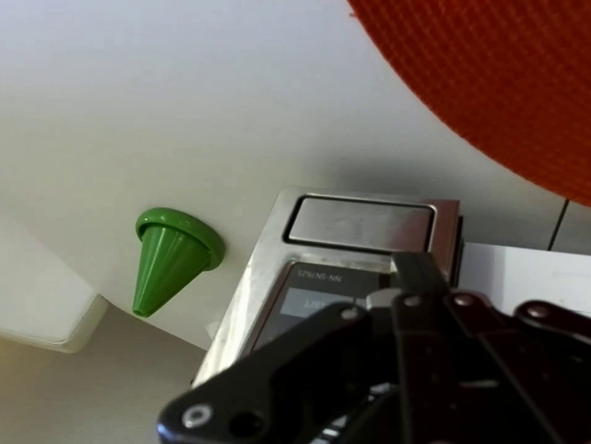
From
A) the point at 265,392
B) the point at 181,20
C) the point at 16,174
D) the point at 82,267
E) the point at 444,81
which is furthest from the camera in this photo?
the point at 82,267

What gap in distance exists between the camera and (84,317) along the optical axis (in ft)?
1.766

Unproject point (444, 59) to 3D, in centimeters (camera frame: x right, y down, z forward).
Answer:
(5.8, -6.3, 17.1)

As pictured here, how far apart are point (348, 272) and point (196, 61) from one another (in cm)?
12.2

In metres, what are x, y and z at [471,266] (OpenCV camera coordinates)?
(0.084, 0.021, 0.209)

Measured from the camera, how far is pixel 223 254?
35.8 cm

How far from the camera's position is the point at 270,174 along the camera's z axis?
265 millimetres

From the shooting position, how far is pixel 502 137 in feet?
0.622

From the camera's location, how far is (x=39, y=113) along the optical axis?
0.292 metres

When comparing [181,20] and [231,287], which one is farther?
[231,287]

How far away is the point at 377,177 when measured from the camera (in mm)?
239

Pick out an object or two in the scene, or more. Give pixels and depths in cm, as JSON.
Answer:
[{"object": "round red mat", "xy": [583, 98], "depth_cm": 16.5}, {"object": "big silver button", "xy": [356, 222], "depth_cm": 20.2}]

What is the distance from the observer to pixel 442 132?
202mm

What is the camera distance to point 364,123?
212mm

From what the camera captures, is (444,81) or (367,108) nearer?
(444,81)

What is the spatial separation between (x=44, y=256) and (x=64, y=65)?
395mm

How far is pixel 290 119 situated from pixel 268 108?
0.012 m

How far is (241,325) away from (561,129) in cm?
15.3
